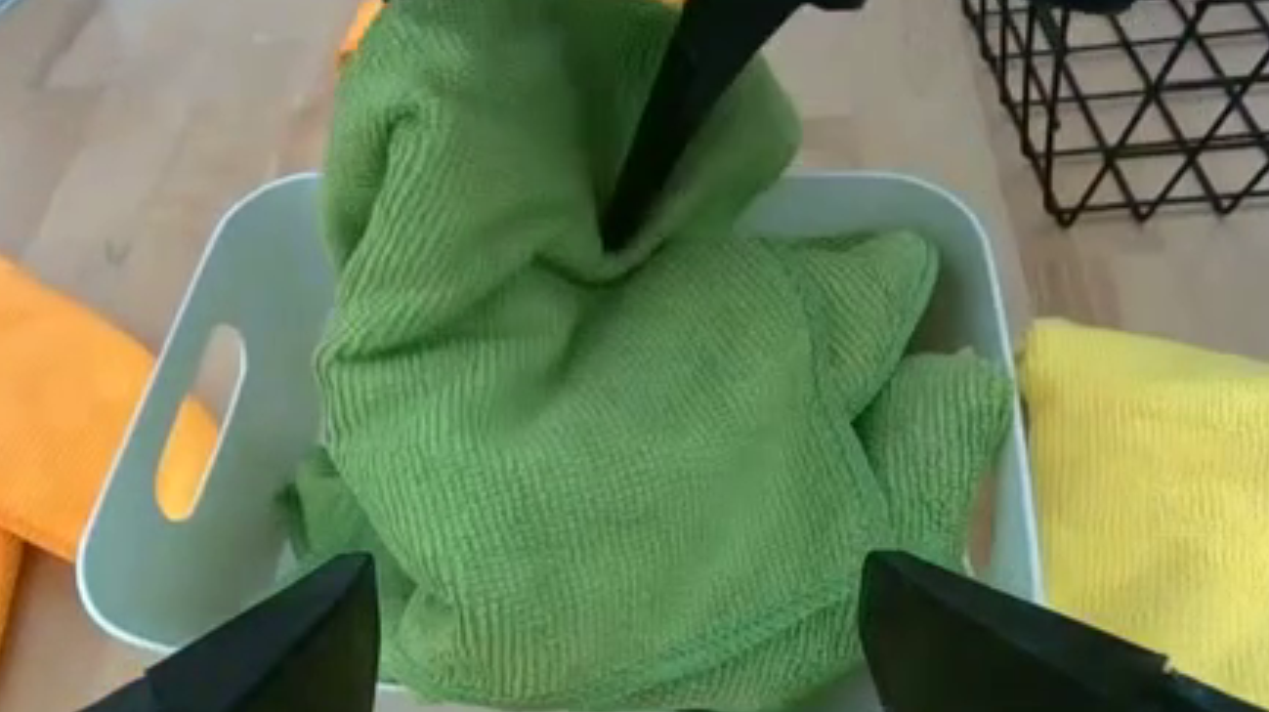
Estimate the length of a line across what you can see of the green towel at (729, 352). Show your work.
Actual size ≈ 14.5 cm
Opposite edges: (336, 312), (1009, 382)
Size in pixels = √((1009 - 336)² + (382 - 312)²) = 677 px
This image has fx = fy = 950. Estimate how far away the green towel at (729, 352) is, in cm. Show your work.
Depth = focal length · actual size / size in pixels = 950 · 14.5 / 677 = 20.3 cm
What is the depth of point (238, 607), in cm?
26.8
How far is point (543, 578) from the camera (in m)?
0.180
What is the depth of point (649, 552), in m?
0.188
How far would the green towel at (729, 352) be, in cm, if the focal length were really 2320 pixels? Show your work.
Depth = focal length · actual size / size in pixels = 2320 · 14.5 / 677 = 49.7 cm
